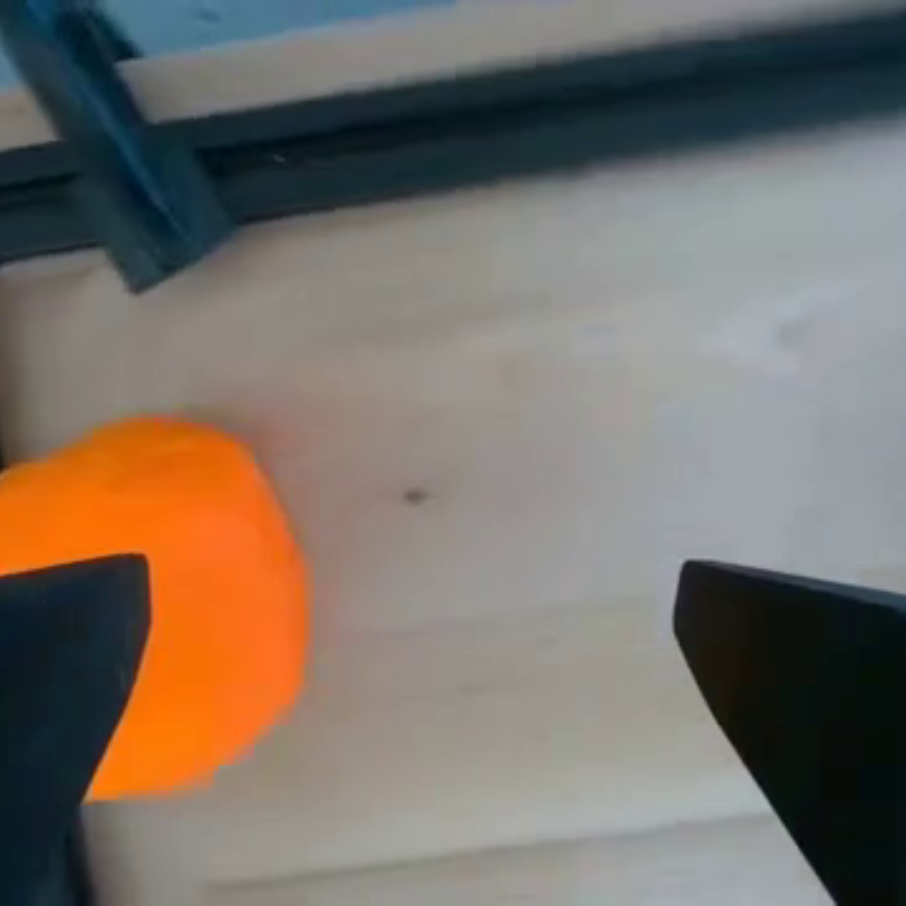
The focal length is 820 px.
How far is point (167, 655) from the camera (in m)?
0.145
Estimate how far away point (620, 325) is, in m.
0.186
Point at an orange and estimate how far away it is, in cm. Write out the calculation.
Pixel: (152, 489)
Edges: (51, 456), (253, 744)
Size in pixels = sqrt((253 - 51)**2 + (744 - 456)**2) = 352 px
Actual size ~ 6.7 cm
Depth = focal length * actual size / size in pixels = 820 * 6.7 / 352 = 15.6 cm
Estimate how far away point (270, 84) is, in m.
0.181
